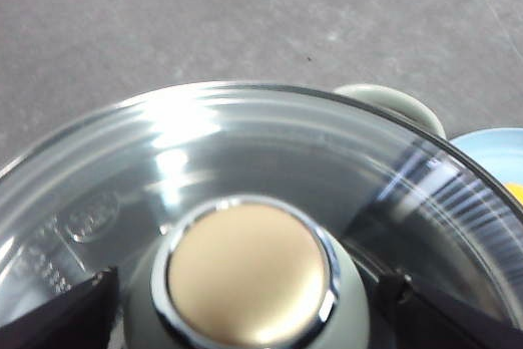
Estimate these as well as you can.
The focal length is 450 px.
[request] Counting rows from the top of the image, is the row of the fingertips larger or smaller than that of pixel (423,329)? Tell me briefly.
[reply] The row number is smaller for the fingertips.
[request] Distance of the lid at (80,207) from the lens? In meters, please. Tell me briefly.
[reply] Around 0.202 m.
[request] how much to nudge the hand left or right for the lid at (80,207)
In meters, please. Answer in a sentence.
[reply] That's 0.076 m left.
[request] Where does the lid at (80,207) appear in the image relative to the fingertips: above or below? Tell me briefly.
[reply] The lid at (80,207) appears above the fingertips in the image.
